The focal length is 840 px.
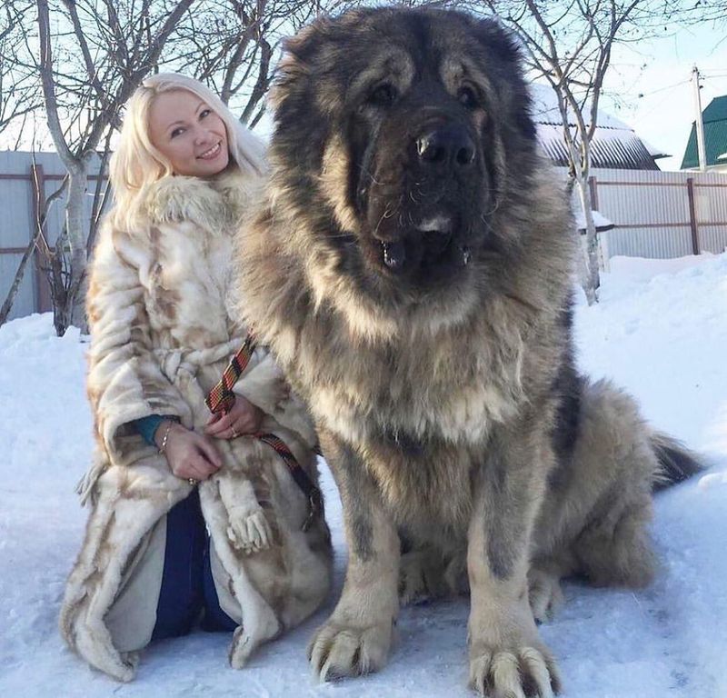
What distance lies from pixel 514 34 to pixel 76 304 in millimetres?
8085

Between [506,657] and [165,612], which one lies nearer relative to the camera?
[506,657]

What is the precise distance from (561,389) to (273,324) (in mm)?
812

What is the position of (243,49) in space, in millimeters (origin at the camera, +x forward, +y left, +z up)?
(9414, 1344, 3367)

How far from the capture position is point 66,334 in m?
9.16

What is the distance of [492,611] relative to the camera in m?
2.01

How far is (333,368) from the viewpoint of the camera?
2.18 meters

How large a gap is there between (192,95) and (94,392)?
1.01 metres

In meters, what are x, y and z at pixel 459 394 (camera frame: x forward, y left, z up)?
(2.09, -0.24, -0.11)

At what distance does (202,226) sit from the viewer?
2.59 metres

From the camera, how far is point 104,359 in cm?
250

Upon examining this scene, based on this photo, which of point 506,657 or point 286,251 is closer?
point 506,657

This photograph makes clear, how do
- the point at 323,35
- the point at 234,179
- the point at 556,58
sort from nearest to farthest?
1. the point at 323,35
2. the point at 234,179
3. the point at 556,58

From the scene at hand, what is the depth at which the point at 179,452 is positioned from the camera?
2371 mm

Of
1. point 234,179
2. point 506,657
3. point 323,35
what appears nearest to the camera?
point 506,657

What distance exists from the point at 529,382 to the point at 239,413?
867mm

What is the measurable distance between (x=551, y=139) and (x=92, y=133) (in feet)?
44.8

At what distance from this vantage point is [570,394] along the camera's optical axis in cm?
248

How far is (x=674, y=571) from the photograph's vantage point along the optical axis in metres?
2.43

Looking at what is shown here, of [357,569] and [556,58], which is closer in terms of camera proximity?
[357,569]

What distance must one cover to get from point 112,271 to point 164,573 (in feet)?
3.07

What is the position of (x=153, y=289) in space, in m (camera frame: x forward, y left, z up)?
(2.56, 0.64, 0.18)

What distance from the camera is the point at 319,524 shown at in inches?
101
